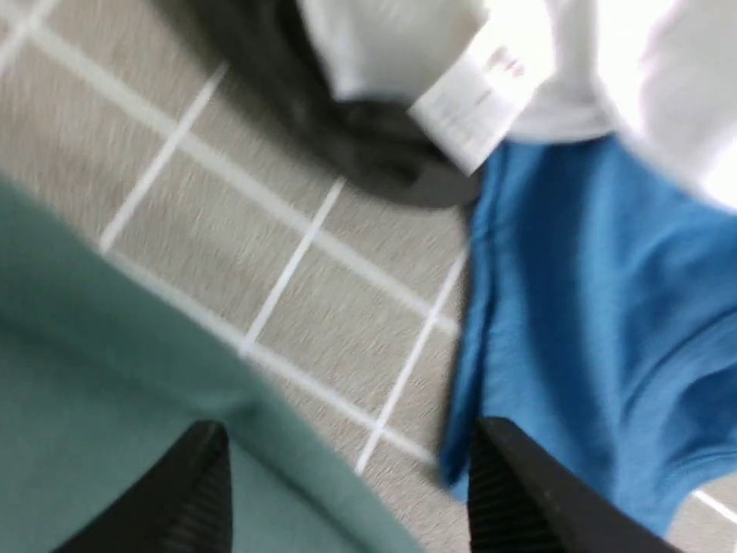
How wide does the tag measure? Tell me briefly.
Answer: 3.5 cm
